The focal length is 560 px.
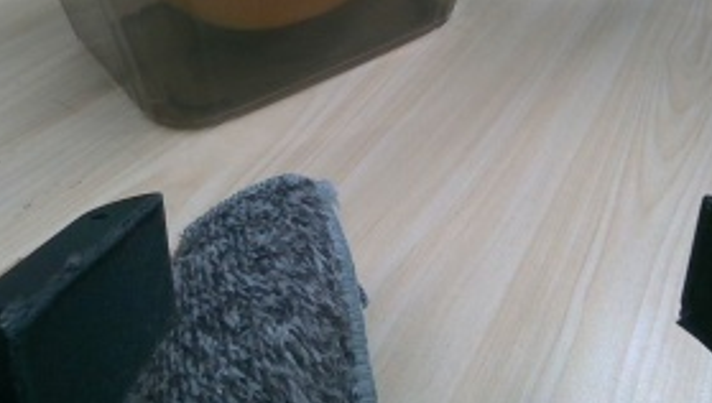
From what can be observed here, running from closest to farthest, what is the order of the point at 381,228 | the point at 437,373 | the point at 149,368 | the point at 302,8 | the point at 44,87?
the point at 149,368 → the point at 437,373 → the point at 381,228 → the point at 302,8 → the point at 44,87

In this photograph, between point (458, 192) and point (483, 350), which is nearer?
point (483, 350)

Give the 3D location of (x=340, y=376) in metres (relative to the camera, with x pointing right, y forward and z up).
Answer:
(-0.004, 0.135, -0.042)

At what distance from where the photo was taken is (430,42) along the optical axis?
31.8 cm

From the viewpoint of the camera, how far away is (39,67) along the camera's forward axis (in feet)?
0.954

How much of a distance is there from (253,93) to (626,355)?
0.633 feet

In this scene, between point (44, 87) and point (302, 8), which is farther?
point (44, 87)

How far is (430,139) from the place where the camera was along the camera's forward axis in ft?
0.861

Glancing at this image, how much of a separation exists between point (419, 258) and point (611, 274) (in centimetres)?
7.5

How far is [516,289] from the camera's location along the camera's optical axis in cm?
20.8

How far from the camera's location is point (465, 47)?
12.42 inches

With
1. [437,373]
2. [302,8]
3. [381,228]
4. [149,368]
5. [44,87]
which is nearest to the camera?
[149,368]

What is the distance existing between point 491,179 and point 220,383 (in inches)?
6.25

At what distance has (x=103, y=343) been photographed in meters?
0.071

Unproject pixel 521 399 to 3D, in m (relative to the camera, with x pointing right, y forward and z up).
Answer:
(0.054, 0.180, -0.064)

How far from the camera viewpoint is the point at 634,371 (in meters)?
0.187

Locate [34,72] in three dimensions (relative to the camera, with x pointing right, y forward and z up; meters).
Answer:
(-0.166, 0.288, 0.067)

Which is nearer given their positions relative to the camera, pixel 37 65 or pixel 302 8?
pixel 302 8

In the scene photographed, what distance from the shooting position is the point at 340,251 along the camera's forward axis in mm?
152

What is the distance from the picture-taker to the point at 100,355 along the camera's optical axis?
7.1 centimetres

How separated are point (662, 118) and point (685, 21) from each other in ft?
0.371

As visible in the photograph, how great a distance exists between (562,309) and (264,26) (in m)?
0.171

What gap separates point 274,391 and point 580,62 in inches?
10.45
